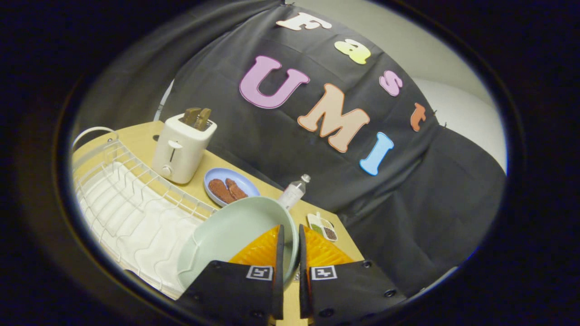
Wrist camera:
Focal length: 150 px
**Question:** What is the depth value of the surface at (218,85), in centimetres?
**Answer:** I'd say 57.9 cm.

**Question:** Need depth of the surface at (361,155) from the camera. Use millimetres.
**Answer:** I'd say 823 mm.

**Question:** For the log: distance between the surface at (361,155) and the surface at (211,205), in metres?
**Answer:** Approximately 0.820 m.

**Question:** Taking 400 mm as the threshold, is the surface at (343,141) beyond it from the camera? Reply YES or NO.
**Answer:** YES

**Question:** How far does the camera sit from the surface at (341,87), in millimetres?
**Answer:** The camera is 667 mm from the surface at (341,87).

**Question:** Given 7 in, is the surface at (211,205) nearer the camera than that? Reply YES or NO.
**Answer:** NO

